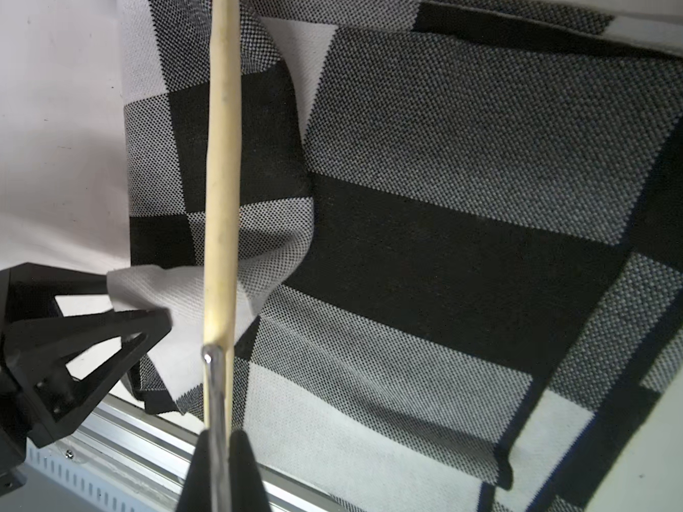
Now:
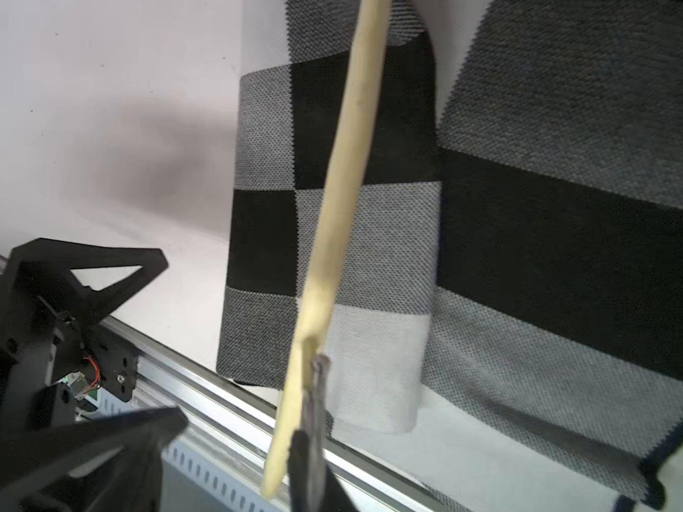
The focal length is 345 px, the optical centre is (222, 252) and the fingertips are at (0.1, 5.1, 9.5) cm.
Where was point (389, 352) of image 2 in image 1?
[280, 366]
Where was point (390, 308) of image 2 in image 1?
[278, 322]
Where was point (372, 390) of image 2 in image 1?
[275, 404]
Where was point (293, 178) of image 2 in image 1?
[183, 203]
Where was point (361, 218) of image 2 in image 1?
[248, 233]
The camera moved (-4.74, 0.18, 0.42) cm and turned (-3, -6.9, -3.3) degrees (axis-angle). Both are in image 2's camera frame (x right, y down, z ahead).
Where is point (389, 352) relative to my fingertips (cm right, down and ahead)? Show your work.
Match in image 1: (280, 366)
Lens distortion: small
Corrected for the turn = (280, 366) rotated by (3, 6.9, 3.3) degrees = (316, 353)
Shift in x = 316 - 389 = -73 px
Pixels from centre = 316 - 222 = 94 px
Depth = (focal length * move right - pixels from centre * move ahead) / shift = (345 * (-4.74) - 94 * 0.42) / (-73) = (-1635.3 - 39.48) / (-73) = -1674.78 / (-73) = 22.9 cm
Right of the camera: about 11.2 cm
Down from the camera: about 6.2 cm
Offset = (right, down, depth) - fingertips = (11.2, 6.2, 22.9) - (0.1, 5.1, 9.5) = (11.1, 1.1, 13.4) cm
Would the fingertips close on that exact spot? no
